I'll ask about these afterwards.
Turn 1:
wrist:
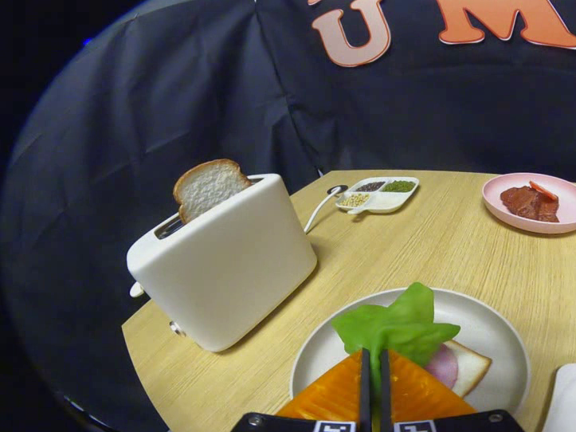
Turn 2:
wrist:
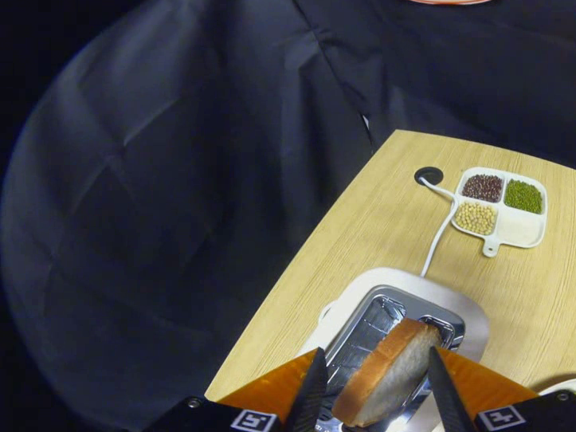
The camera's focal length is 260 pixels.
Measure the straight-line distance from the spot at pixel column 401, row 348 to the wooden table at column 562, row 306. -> 29.7 cm
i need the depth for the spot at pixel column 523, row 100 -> 33.4 cm
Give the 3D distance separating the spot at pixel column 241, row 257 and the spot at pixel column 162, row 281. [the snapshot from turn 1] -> 9.7 cm
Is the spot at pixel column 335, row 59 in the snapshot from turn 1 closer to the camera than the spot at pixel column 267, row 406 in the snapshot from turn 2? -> nope
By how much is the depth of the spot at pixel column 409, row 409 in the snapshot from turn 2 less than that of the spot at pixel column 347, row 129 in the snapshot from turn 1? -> 78.0 cm
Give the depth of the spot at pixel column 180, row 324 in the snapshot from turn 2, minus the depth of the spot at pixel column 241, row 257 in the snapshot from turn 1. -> 43.3 cm
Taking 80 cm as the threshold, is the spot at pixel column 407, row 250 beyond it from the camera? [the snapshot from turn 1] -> nope
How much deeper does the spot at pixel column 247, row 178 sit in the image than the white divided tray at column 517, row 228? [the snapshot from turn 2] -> 50.4 cm
